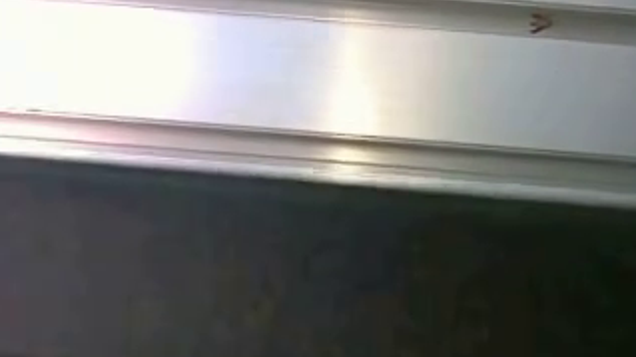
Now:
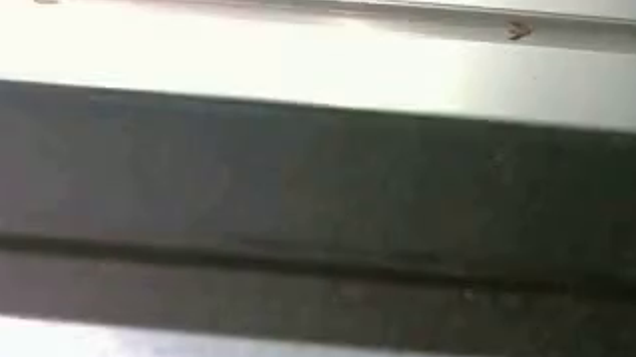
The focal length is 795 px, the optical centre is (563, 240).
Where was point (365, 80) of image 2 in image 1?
[379, 76]
